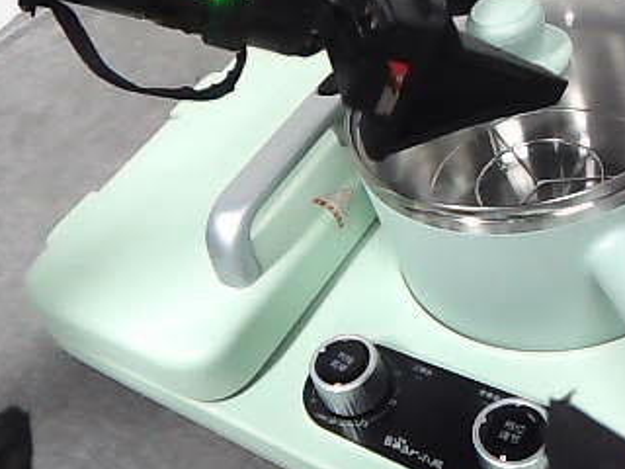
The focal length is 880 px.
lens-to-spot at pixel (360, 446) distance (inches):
15.6
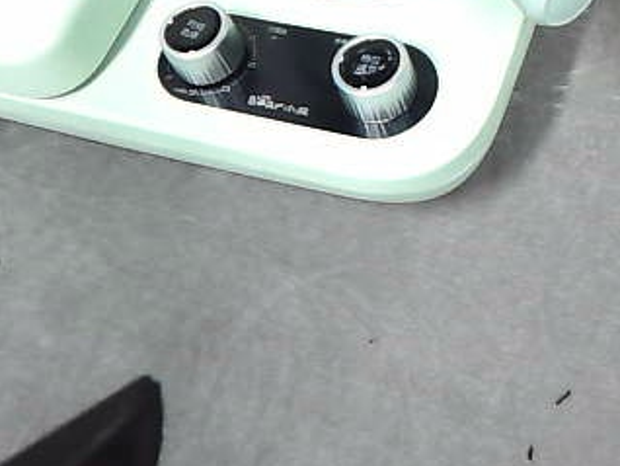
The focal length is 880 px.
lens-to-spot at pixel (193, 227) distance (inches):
17.2
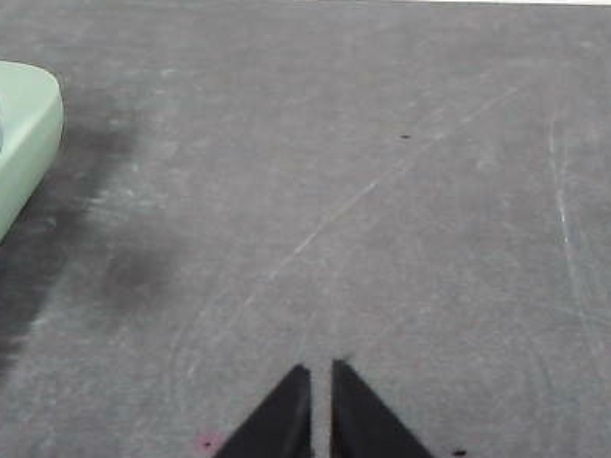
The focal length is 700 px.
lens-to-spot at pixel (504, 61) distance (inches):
22.1
